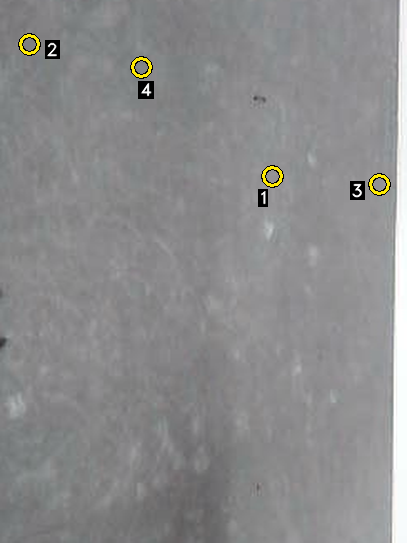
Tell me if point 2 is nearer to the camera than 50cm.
yes
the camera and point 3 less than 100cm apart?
yes
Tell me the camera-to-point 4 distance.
approx. 36.0cm
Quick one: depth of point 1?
approx. 48.7cm
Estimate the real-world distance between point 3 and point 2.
approx. 43.8cm
